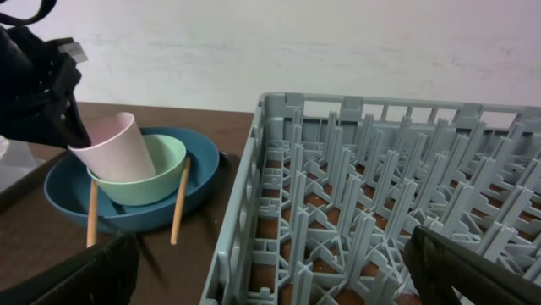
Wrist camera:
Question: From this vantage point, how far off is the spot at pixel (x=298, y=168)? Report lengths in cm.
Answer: 32

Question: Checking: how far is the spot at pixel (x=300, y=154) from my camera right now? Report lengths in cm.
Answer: 32

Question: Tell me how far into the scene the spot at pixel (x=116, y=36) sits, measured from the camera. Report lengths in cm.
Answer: 59

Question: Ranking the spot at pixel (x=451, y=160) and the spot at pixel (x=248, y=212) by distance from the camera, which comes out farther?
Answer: spot at pixel (x=451, y=160)

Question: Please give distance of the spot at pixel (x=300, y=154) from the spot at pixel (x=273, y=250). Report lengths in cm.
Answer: 11

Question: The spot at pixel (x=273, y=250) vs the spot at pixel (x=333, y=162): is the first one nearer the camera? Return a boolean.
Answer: true

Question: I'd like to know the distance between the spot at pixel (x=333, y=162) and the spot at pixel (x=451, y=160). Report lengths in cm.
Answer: 16

